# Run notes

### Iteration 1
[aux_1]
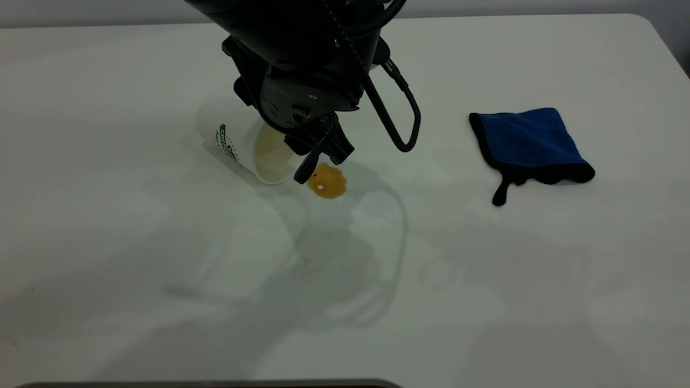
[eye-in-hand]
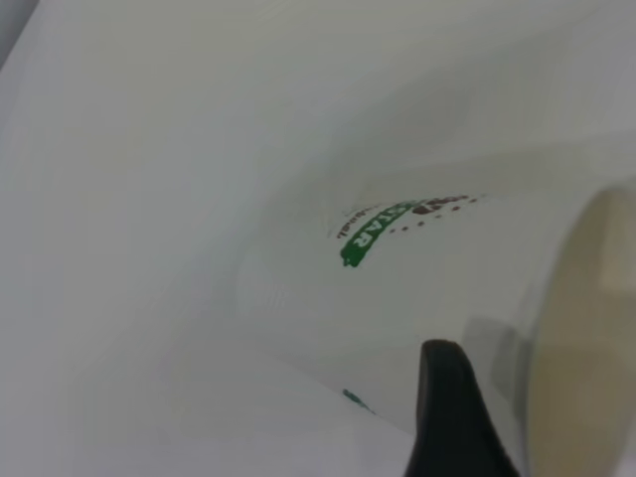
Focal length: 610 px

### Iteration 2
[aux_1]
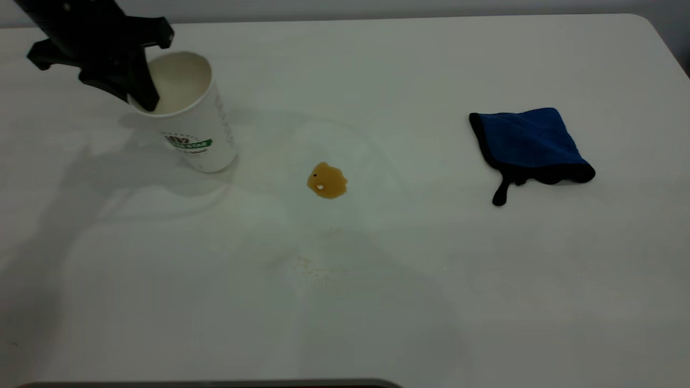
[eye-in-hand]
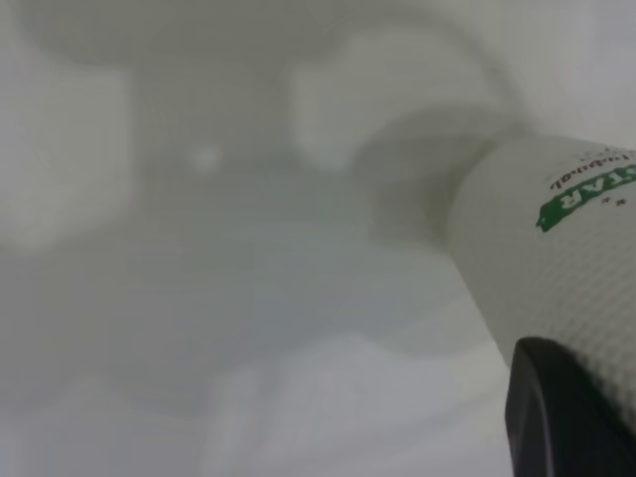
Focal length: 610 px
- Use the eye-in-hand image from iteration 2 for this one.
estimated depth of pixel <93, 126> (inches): 7
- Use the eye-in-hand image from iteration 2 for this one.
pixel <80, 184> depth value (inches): 7
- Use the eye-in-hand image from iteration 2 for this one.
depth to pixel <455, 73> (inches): 8
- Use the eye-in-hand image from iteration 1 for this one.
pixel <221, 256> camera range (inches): 11
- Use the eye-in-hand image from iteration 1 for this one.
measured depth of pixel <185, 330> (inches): 12
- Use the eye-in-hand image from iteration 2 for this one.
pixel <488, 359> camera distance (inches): 9
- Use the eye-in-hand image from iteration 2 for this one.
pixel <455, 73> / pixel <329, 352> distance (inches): 4
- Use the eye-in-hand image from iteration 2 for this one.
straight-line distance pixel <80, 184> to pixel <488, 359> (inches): 6
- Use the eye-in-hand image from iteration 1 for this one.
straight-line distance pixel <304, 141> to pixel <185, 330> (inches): 5
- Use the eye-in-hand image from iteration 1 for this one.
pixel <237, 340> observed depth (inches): 11
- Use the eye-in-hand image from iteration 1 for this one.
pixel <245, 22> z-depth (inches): 11
